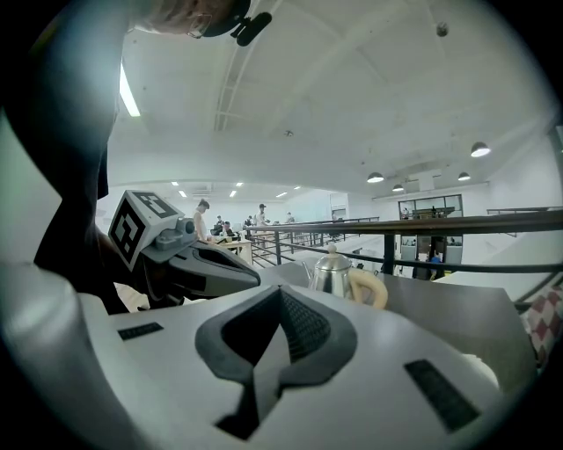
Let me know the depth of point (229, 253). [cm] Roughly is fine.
19
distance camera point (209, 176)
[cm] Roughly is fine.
291
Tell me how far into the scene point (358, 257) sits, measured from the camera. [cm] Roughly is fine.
86
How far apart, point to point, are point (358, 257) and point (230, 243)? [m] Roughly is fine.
2.16
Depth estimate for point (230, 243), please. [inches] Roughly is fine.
93
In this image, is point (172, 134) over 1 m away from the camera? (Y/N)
Y
